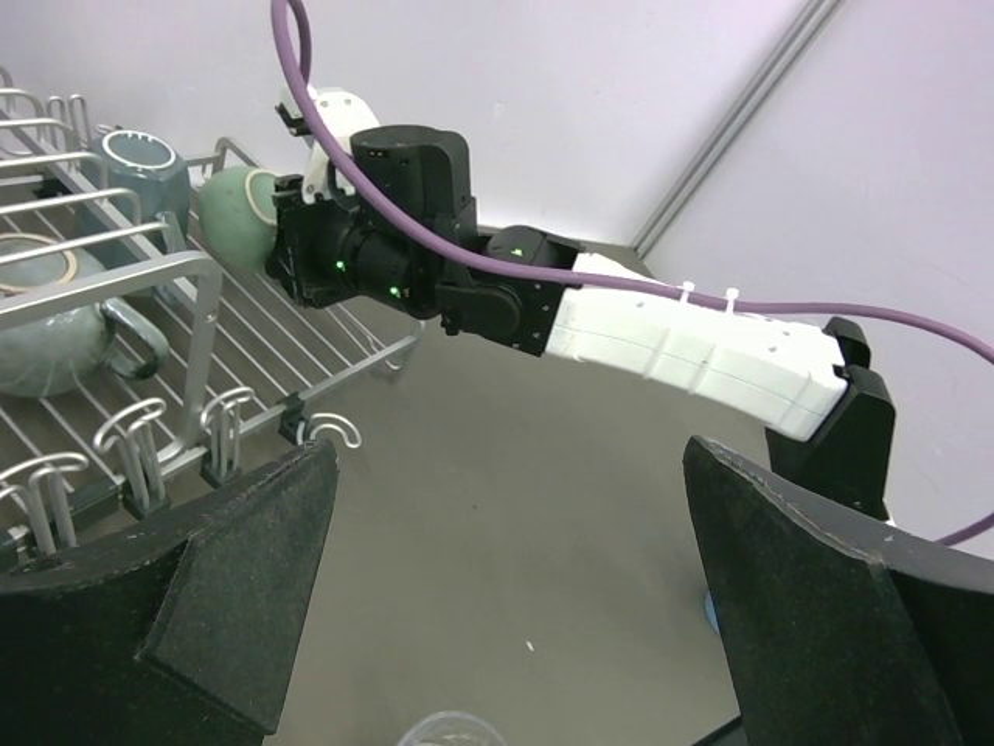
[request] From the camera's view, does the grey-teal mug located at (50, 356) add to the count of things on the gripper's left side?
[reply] yes
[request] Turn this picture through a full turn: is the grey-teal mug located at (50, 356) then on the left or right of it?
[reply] left
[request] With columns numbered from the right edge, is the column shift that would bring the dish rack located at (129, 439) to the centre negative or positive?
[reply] negative
